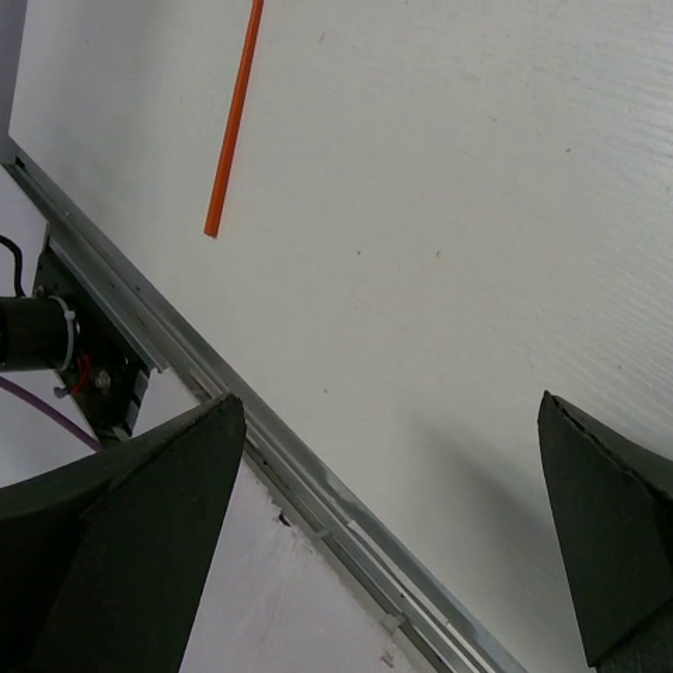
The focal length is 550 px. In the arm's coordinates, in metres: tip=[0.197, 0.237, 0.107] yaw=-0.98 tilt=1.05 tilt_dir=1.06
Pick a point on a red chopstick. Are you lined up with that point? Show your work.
Red chopstick: pixel (222, 178)
Spot straight below the gripper: (541, 386)
Gap right in the picture ~ -0.216 m
Gap up in the picture ~ 0.121 m
Picture right, in the arm's axes = (cos(yaw), sin(yaw)) = (cos(-0.98), sin(-0.98)) = (0.557, -0.830)
Picture up, in the arm's axes = (-sin(yaw), cos(yaw)) = (0.830, 0.557)
Move = gap right * picture right + gap up * picture up = -0.216 * (0.557, -0.830) + 0.121 * (0.830, 0.557) = (-0.020, 0.247) m
Goal = tip + move = (0.197, 0.237) + (-0.020, 0.247) = (0.177, 0.484) m
Distance to move = sqrt((-0.020)**2 + 0.247**2) = 0.248 m
Lined up (within 0.02 m)? 0.248 >= 0.02, so no
